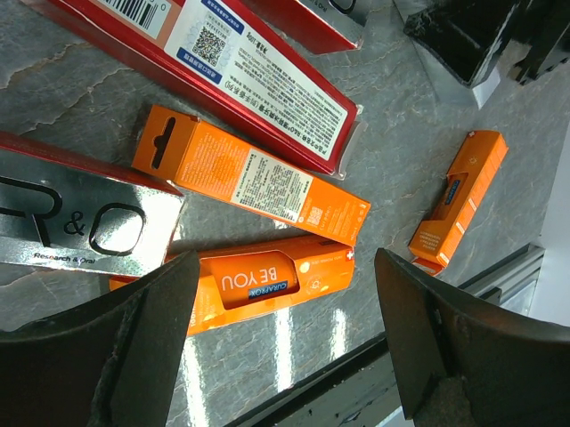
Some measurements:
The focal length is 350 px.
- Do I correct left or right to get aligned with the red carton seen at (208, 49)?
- left
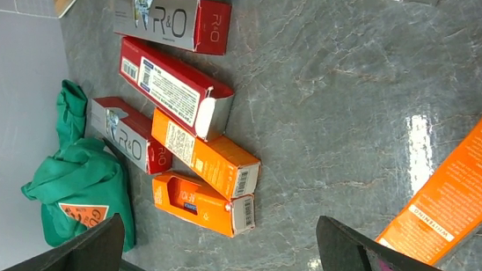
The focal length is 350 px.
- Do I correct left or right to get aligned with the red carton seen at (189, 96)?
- left
